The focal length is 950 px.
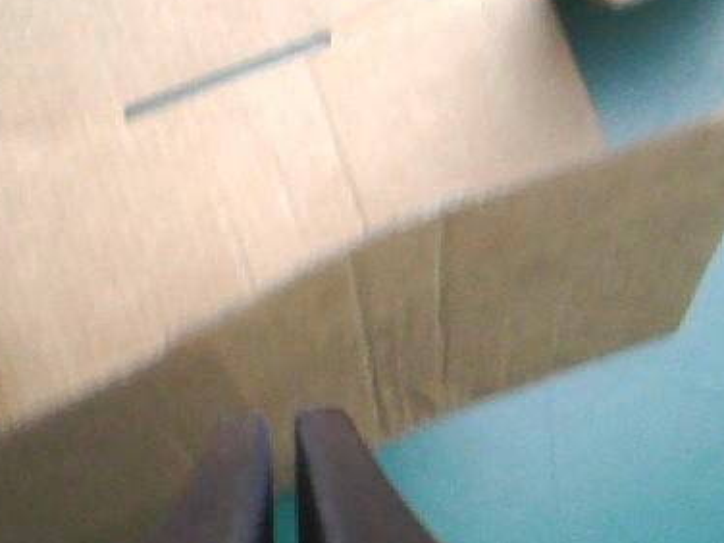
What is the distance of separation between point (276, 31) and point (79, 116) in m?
0.059

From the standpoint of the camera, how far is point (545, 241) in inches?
7.28

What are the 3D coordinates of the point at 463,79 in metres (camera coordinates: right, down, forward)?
(0.027, -0.052, 0.262)

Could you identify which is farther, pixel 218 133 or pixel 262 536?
pixel 218 133

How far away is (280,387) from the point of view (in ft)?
0.635

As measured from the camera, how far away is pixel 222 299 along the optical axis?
0.255 m

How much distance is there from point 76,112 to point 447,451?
136 mm

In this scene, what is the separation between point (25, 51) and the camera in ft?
0.826

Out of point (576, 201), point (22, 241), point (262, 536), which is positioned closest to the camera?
point (262, 536)

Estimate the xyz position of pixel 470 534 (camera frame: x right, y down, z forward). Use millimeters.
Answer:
(28, 69, 258)

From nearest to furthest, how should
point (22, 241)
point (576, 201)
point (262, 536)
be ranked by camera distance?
point (262, 536) → point (576, 201) → point (22, 241)

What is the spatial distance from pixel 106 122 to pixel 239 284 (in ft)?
0.188

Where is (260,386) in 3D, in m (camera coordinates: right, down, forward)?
(-0.020, 0.023, 0.189)

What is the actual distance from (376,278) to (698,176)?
6.2 centimetres

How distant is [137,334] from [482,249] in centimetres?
11.4

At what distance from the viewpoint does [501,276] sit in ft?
0.627

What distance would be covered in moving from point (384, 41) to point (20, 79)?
3.94 inches

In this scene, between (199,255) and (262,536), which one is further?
(199,255)

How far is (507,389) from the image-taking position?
0.247 m

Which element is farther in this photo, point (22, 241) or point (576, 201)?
point (22, 241)

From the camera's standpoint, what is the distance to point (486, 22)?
26.2 centimetres

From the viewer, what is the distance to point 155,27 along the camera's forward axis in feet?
0.836

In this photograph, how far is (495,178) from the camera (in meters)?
0.262
